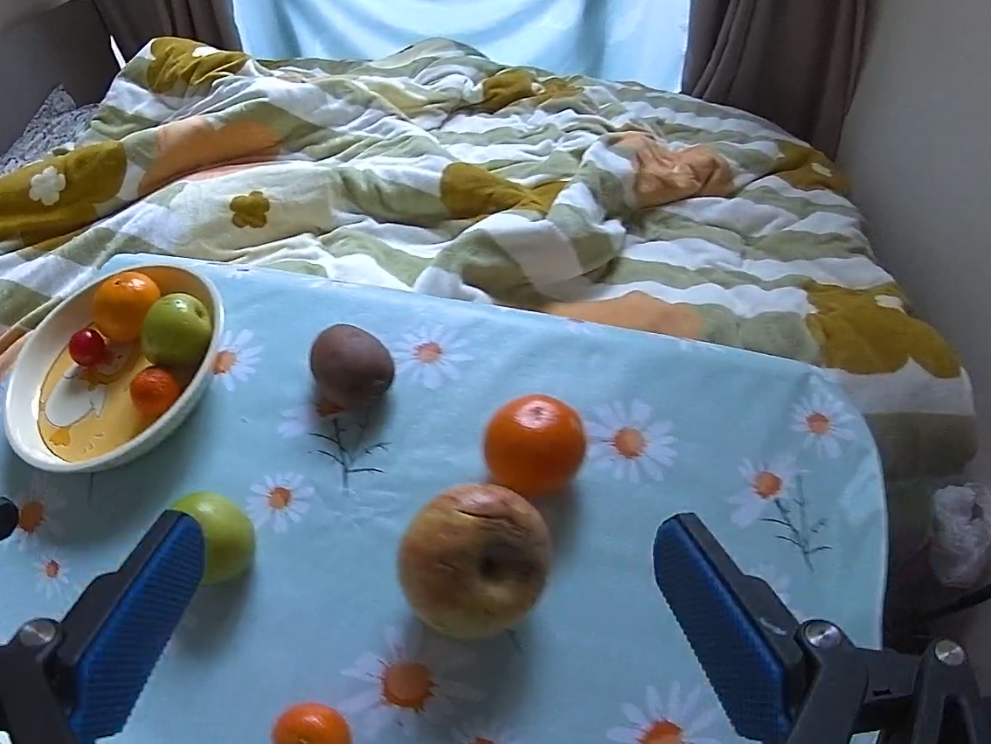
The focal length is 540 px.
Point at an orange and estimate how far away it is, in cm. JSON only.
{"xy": [532, 443], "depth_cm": 27.3}
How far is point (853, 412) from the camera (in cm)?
29.3
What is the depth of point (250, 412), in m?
0.347
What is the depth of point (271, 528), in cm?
29.3
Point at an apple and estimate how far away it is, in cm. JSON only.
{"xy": [231, 542], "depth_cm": 25.1}
